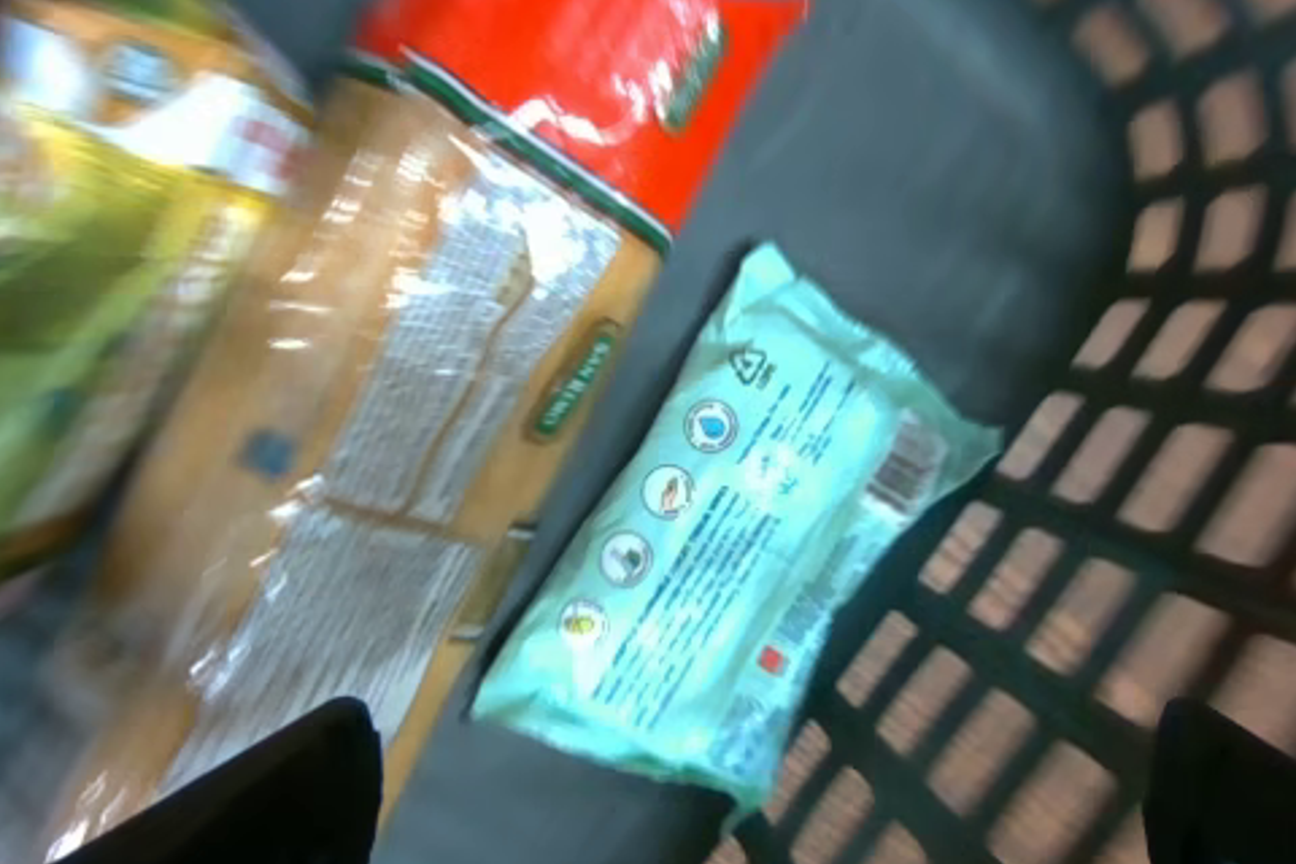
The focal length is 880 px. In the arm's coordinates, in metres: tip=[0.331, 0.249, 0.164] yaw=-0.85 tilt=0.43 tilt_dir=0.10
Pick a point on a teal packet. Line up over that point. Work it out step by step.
Teal packet: at (808, 446)
Where the gripper would land: (610, 520)
Offset right in the picture ~ 0.048 m
Offset up in the picture ~ 0.017 m
Picture right, in the arm's axes = (cos(yaw), sin(yaw)) = (cos(-0.85), sin(-0.85)) = (0.660, -0.751)
Picture up, in the arm's axes = (-sin(yaw), cos(yaw)) = (0.751, 0.660)
Move = offset right * picture right + offset up * picture up = 0.048 * (0.660, -0.751) + 0.017 * (0.751, 0.660) = (0.044, -0.025) m
New position = tip + move = (0.331, 0.249) + (0.044, -0.025) = (0.375, 0.224) m
Length of the move = sqrt(0.044**2 + (-0.025)**2) = 0.051 m
Already lined up (within 0.02 m)? 0.051 >= 0.02, so no
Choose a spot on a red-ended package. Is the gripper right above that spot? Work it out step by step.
Red-ended package: at (592, 55)
Where the gripper would land: (610, 520)
Offset right in the picture ~ -0.006 m
Offset up in the picture ~ 0.102 m
Picture right, in the arm's axes = (cos(yaw), sin(yaw)) = (cos(-0.85), sin(-0.85)) = (0.660, -0.751)
Picture up, in the arm's axes = (-sin(yaw), cos(yaw)) = (0.751, 0.660)
Move = offset right * picture right + offset up * picture up = -0.006 * (0.660, -0.751) + 0.102 * (0.751, 0.660) = (0.073, 0.072) m
New position = tip + move = (0.331, 0.249) + (0.073, 0.072) = (0.404, 0.321) m
Length of the move = sqrt(0.073**2 + 0.072**2) = 0.103 m
Lined up (within 0.02 m)? 0.103 >= 0.02, so no
